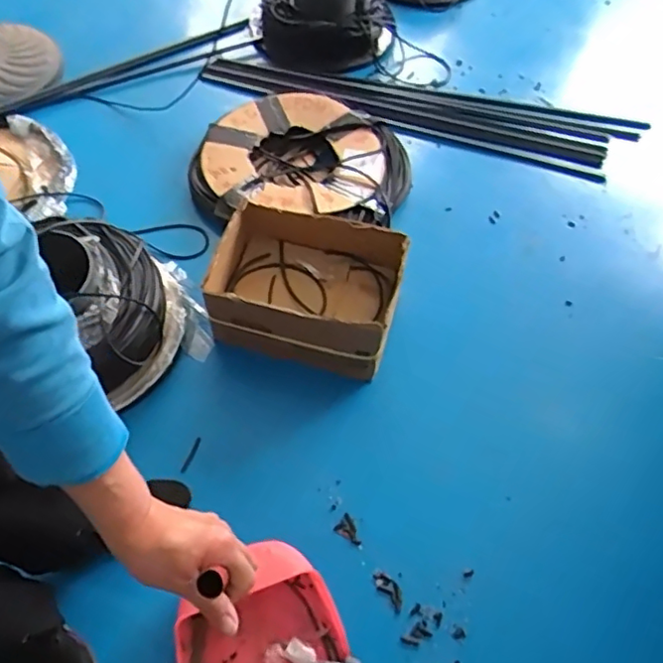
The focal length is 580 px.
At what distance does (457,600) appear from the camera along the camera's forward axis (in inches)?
39.90

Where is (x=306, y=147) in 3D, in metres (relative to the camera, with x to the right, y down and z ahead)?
(-0.067, -0.486, 1.529)

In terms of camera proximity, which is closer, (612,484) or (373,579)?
(373,579)

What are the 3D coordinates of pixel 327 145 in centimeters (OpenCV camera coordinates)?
(-1.2, -48.9, 152.1)

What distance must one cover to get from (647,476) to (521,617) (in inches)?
19.79

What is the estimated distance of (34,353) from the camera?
34.3 cm

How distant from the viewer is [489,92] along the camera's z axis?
179.0 centimetres

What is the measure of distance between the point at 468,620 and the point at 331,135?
1.173 metres

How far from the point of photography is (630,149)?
1691 millimetres

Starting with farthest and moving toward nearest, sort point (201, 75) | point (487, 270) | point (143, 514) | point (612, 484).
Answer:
point (201, 75)
point (487, 270)
point (612, 484)
point (143, 514)

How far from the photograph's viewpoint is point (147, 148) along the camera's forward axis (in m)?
1.669

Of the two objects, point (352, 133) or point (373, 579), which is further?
point (352, 133)

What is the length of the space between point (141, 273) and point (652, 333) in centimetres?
117.9

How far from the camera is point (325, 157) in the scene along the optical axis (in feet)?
4.963

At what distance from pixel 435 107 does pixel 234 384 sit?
3.378 ft

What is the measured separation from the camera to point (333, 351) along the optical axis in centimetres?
116.4

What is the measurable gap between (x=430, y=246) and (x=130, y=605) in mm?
1062

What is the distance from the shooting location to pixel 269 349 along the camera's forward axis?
1.224m

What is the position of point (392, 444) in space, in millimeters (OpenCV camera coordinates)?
(129, 239, 1226)

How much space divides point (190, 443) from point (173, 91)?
1067 mm

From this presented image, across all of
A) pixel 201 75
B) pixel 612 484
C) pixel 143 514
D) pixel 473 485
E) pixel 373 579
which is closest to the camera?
pixel 143 514

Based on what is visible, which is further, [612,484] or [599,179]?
[599,179]

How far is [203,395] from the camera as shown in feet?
3.964
